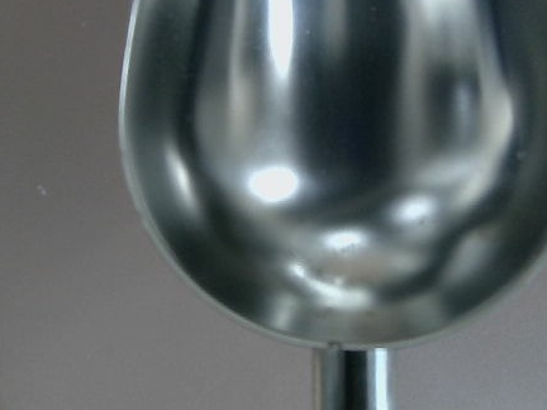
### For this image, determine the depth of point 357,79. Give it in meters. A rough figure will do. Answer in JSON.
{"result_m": 0.13}

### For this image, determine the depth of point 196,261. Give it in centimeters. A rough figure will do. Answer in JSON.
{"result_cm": 13}

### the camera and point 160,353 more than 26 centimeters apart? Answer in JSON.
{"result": true}

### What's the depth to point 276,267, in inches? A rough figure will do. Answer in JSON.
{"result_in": 5}

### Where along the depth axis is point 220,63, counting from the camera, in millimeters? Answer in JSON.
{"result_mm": 134}

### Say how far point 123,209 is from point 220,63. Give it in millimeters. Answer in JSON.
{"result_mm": 205}

